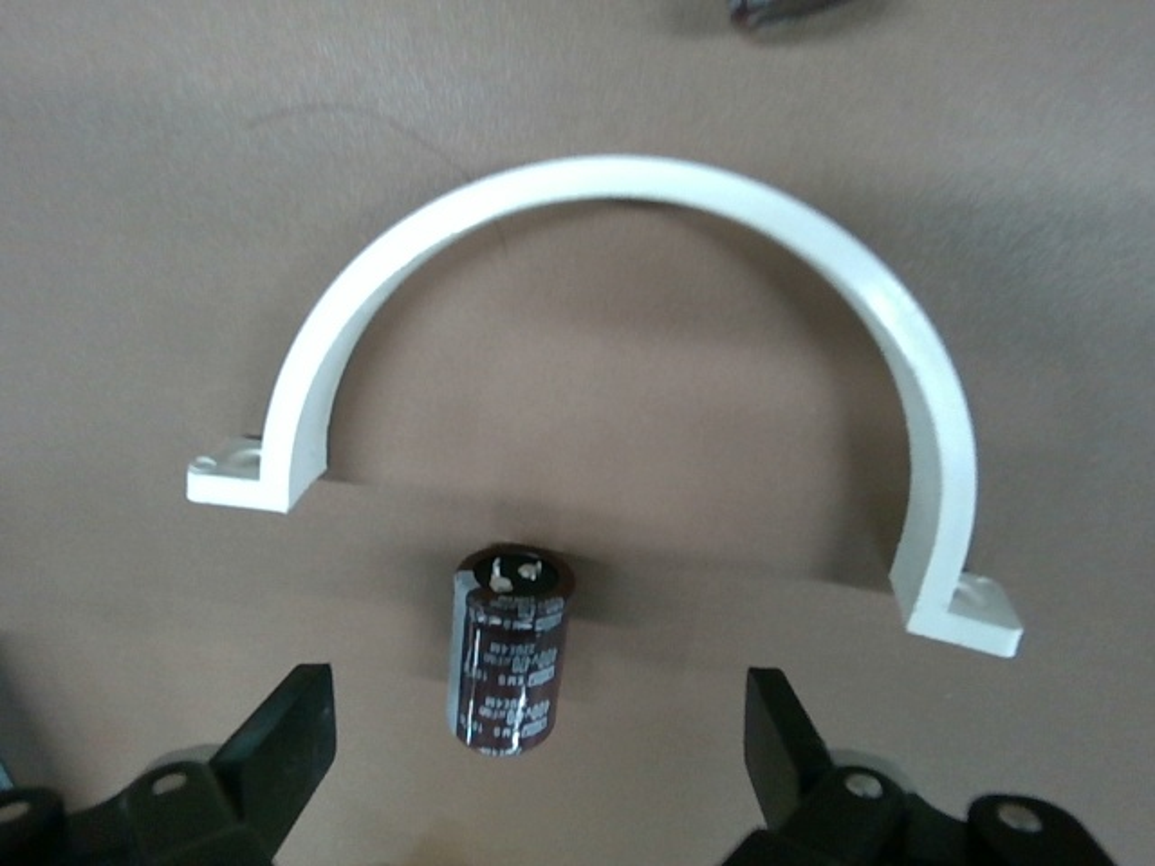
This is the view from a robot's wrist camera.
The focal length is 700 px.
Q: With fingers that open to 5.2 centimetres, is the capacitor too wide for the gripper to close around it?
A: nope
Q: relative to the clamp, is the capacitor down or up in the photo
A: down
